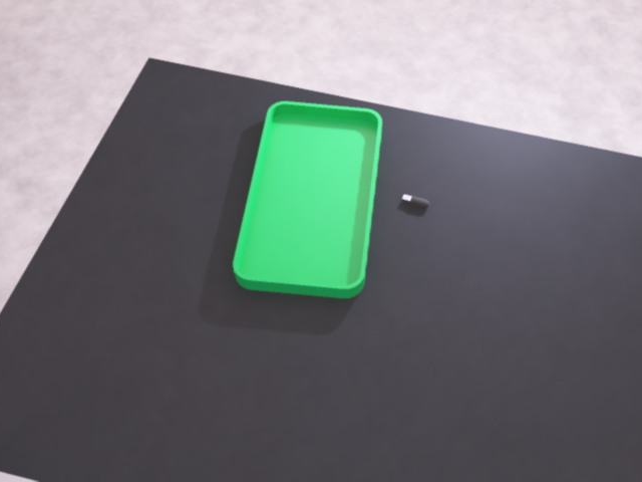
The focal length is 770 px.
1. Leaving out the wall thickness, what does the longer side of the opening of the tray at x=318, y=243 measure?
about 12.5 inches
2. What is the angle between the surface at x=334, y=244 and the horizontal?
about 0 deg
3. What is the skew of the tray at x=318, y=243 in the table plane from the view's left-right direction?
about 83 deg
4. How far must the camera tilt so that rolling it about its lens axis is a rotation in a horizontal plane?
about 33 deg
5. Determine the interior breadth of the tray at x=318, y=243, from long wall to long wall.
about 6.6 inches
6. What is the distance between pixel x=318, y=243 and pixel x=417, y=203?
about 6.3 inches
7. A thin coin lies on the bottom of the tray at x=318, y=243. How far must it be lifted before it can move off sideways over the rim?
about 0.8 inches
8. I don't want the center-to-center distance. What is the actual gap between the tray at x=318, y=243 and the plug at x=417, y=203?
about 1.7 inches
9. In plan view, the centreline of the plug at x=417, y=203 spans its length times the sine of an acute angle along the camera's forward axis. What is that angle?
about 20 deg
